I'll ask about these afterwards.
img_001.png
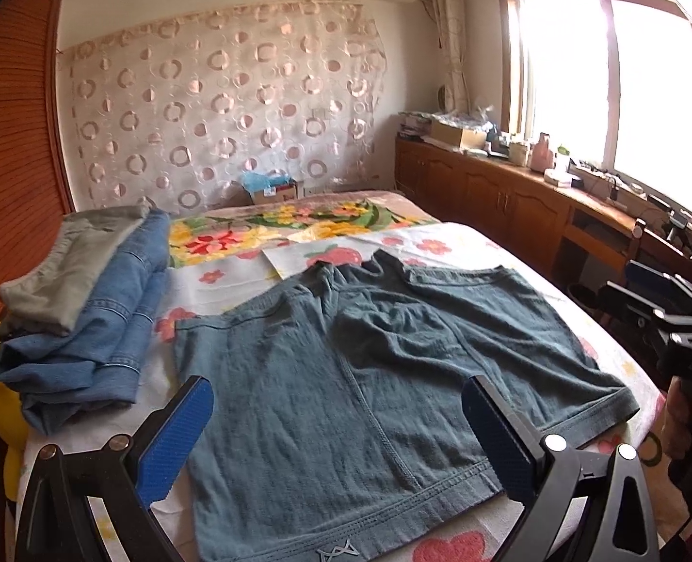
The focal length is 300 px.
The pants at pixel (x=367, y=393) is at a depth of 21.6 cm.
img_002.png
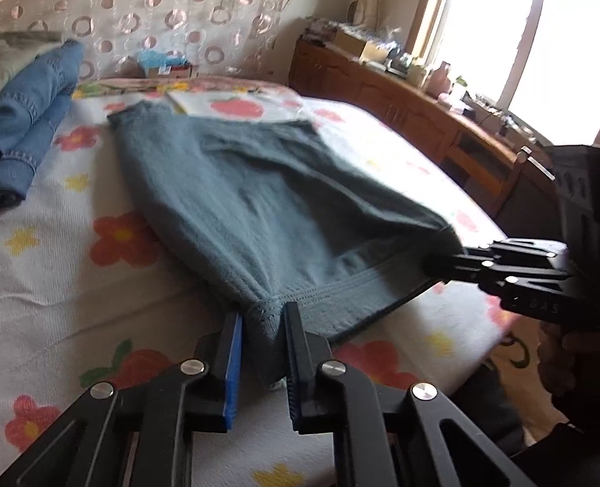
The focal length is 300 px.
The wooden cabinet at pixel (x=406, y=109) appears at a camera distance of 139.0 cm.
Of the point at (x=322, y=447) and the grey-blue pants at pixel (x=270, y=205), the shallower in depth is the point at (x=322, y=447).
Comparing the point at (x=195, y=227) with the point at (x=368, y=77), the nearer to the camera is the point at (x=195, y=227).
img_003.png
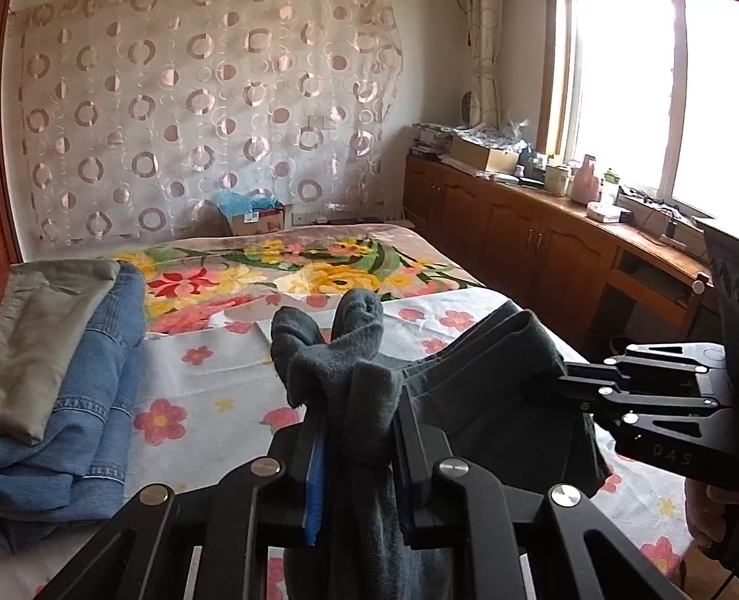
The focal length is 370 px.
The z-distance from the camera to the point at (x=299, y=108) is 178.5 cm.
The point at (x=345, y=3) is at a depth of 155.8 cm.
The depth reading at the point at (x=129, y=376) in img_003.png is 28.0 cm.
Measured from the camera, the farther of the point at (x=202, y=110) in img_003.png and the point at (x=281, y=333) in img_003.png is the point at (x=202, y=110) in img_003.png.
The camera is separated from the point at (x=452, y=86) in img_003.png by 207.4 cm.
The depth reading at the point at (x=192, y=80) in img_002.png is 122.6 cm.
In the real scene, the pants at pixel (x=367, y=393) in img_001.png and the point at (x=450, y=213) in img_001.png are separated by 178.2 cm, point to point.
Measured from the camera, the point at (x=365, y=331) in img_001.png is 26.1 cm away.
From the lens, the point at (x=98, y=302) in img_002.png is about 12.9 cm away.
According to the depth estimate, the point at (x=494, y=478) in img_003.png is 7.3 cm from the camera.
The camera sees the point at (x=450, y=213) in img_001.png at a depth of 179.7 cm.
